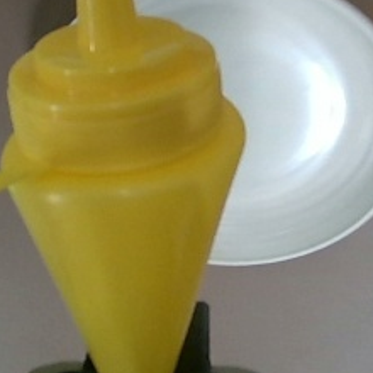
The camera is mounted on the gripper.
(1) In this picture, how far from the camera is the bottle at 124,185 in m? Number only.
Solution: 0.114
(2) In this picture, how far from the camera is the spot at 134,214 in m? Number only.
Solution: 0.115
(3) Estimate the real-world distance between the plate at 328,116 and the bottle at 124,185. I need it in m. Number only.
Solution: 0.262
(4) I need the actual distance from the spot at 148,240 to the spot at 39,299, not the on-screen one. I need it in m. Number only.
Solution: 0.409
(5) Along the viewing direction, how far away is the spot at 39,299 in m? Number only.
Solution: 0.507
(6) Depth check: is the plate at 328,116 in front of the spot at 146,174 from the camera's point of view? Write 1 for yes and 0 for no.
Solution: 0
